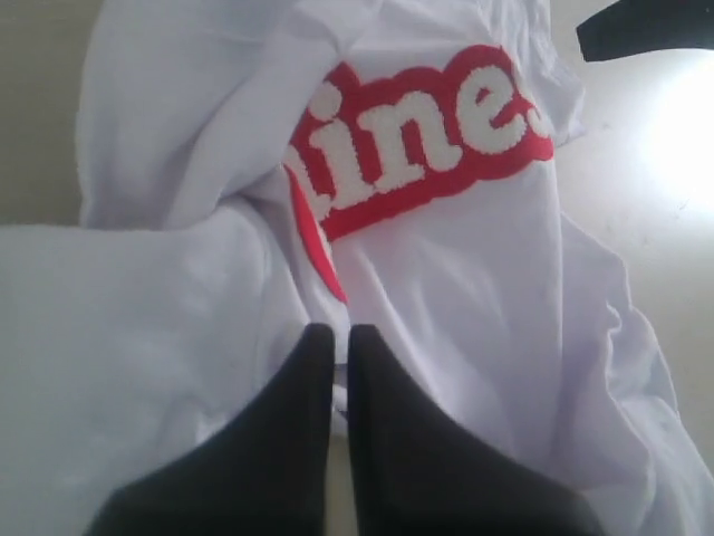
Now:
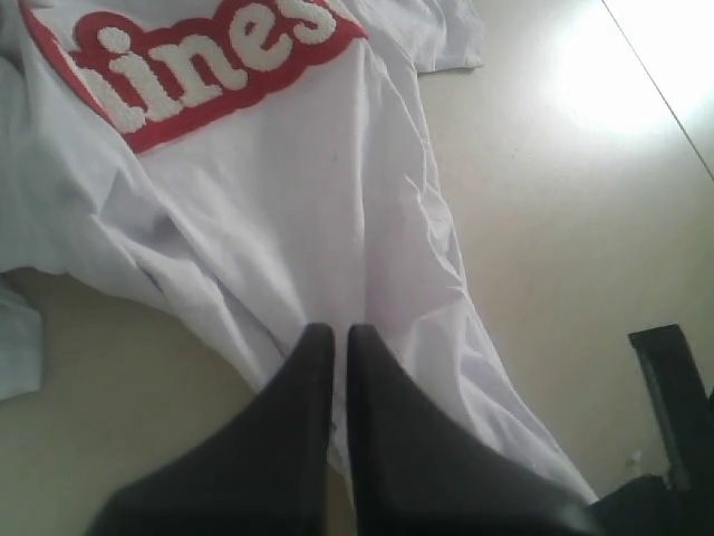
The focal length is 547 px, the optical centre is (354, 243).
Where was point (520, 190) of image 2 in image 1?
[685, 250]
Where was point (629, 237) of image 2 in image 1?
out of view
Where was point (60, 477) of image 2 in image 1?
hidden
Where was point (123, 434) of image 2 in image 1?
hidden
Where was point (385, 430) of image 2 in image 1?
on the gripper
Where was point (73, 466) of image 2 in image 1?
hidden
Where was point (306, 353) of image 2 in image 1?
on the gripper
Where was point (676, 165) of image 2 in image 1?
out of view
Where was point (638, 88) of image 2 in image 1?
out of view
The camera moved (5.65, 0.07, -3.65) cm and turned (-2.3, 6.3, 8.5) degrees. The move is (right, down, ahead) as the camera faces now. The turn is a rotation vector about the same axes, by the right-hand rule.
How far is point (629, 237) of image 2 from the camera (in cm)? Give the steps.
In image 1: out of view, so can't triangulate
Depth by eye ~ 55.2 cm
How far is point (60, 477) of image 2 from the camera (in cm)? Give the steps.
In image 1: hidden, so can't triangulate
Depth by eye ~ 25.6 cm
